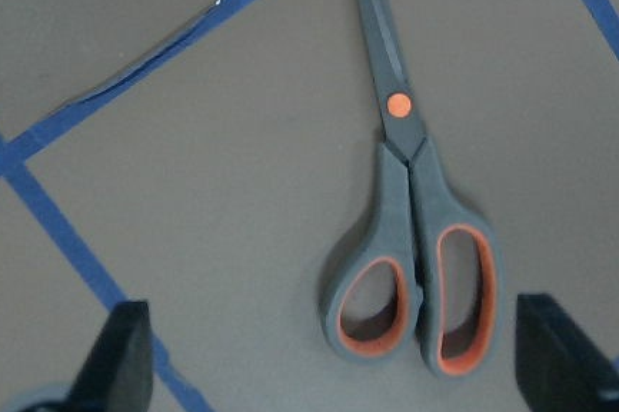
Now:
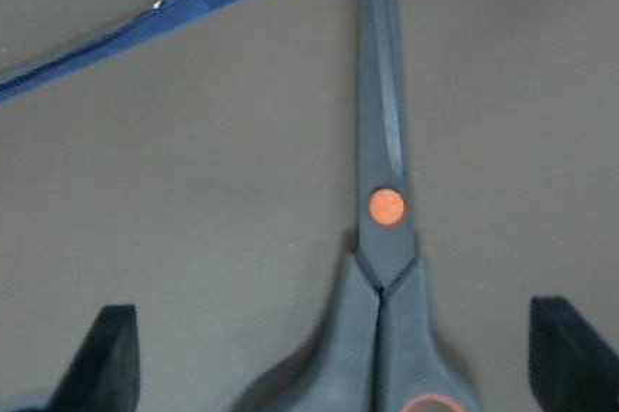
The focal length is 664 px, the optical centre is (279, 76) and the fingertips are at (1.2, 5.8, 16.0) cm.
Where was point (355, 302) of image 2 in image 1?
[392, 174]
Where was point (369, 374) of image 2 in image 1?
[411, 219]
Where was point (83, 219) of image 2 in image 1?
[196, 159]
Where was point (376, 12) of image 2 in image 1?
out of view
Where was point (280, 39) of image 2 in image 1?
[305, 7]
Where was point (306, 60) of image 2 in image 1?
[325, 18]
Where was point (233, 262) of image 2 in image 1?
[303, 167]
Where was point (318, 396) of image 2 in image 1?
[380, 242]
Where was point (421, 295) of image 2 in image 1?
[434, 160]
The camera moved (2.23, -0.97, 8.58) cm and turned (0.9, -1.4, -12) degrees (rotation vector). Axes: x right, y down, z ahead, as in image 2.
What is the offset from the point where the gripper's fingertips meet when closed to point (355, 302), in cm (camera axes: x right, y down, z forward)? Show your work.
Same point in image 1: (392, 174)
Lens distortion: small
With the camera's turn undone = (392, 174) rotated by (-0.9, 1.4, 12) degrees = (385, 208)
Parallax in y = 208 - 302 = -94 px
Pixels from centre = 208 - 76 = 132 px
Depth = (focal length * move down - pixels from centre * move ahead) / parallax = (664 * (-0.97) - 132 * 8.58) / (-94) = (-644.08 - 1132.56) / (-94) = -1776.64 / (-94) = 18.9 cm
Right of the camera = (x - centre x) * depth / focal length = (355 - 279) * 18.9 / 664 = 2.2 cm
Down from the camera = (y - centre y) * depth / focal length = (302 - 76) * 18.9 / 664 = 6.4 cm
Offset = (right, down, depth) - fingertips = (2.2, 6.4, 18.9) - (1.2, 5.8, 16.0) = (1.0, 0.6, 2.9) cm
Between the fingers? no
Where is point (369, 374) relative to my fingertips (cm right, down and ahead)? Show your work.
Same point in image 1: (411, 219)
Lens distortion: small
With the camera's turn undone = (411, 219) rotated by (-0.9, 1.4, 12) degrees = (394, 257)
Parallax in y = 257 - 374 = -117 px
Pixels from centre = 257 - 76 = 181 px
Depth = (focal length * move down - pixels from centre * move ahead) / parallax = (664 * (-0.97) - 181 * 8.58) / (-117) = (-644.08 - 1552.98) / (-117) = -2197.06 / (-117) = 18.8 cm
Right of the camera = (x - centre x) * depth / focal length = (369 - 279) * 18.8 / 664 = 2.5 cm
Down from the camera = (y - centre y) * depth / focal length = (374 - 76) * 18.8 / 664 = 8.4 cm
Offset = (right, down, depth) - fingertips = (2.5, 8.4, 18.8) - (1.2, 5.8, 16.0) = (1.3, 2.6, 2.8) cm
Between the fingers? no
